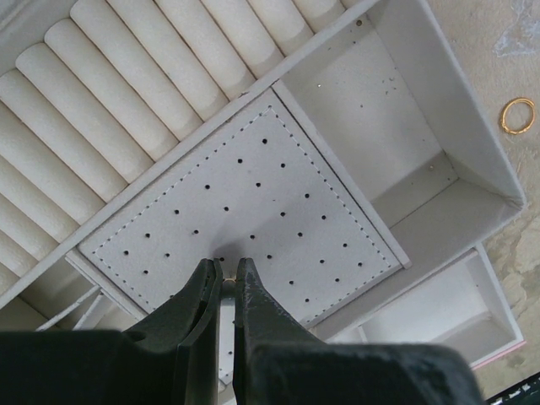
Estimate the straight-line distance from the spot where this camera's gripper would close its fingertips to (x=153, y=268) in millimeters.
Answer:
33

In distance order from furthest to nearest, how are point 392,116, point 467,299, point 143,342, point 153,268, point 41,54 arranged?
point 467,299, point 392,116, point 153,268, point 41,54, point 143,342

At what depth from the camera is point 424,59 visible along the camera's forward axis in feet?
0.457

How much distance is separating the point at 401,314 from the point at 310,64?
0.605ft

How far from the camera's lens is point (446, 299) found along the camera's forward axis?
0.846 ft

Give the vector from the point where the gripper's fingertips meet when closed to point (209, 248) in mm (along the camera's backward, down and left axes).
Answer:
(-3, -7, 9)

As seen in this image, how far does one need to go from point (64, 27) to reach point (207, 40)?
5.1 cm

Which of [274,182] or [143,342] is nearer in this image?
[143,342]

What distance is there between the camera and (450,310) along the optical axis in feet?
0.858

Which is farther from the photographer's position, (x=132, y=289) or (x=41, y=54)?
(x=132, y=289)

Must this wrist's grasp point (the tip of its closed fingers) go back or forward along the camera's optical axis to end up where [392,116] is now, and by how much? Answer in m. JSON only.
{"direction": "forward", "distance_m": 0.026}

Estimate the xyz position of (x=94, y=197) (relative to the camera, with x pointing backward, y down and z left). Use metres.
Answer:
(-0.144, -0.002, 0.072)

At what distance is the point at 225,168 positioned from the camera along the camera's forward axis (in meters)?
0.141

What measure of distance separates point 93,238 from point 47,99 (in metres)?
0.056

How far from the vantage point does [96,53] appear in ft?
0.421

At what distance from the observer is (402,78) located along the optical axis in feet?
0.551

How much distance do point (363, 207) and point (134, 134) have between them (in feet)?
0.314

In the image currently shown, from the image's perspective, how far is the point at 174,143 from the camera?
0.142 m

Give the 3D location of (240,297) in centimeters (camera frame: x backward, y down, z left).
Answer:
(-9.9, 2.6, 0.8)

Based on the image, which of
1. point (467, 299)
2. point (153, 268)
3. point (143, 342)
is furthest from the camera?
point (467, 299)

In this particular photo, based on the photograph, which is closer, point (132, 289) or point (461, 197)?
point (132, 289)

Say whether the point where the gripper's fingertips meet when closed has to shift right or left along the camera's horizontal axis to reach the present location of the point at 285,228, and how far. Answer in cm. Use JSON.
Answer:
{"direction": "right", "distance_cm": 2.2}

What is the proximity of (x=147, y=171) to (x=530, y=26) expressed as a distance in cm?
22.2

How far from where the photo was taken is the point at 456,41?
20.7cm

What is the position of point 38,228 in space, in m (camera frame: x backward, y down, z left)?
(-0.146, 0.011, 0.098)

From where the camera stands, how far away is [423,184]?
0.186 metres

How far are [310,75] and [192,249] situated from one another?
0.092m
